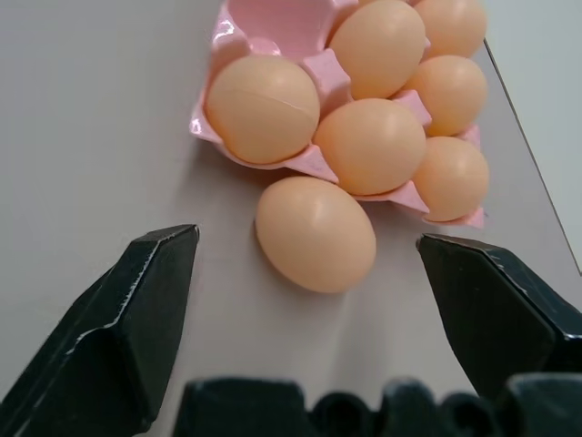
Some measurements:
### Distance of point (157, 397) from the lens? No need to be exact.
Around 3 in

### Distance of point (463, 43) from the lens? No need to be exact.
Around 7 in

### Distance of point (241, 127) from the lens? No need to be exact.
Around 5 in

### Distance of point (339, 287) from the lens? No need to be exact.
Around 5 in

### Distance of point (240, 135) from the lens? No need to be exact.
Around 5 in

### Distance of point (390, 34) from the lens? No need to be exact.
Around 6 in

